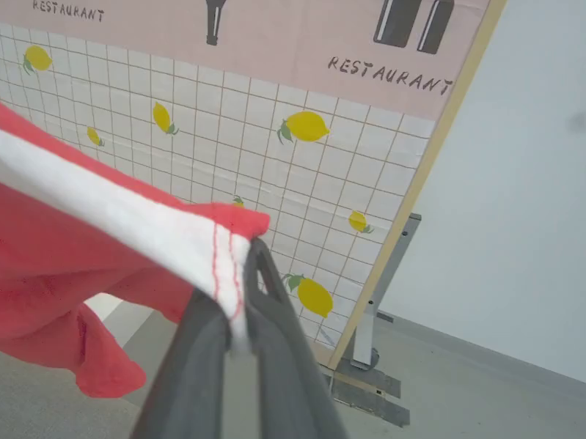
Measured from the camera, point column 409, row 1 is 0.505 m away.
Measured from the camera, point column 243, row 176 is 0.703 m away.
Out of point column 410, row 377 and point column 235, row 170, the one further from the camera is point column 410, row 377.
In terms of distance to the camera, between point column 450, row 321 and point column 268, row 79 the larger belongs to point column 450, row 321.
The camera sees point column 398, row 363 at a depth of 0.968 m.
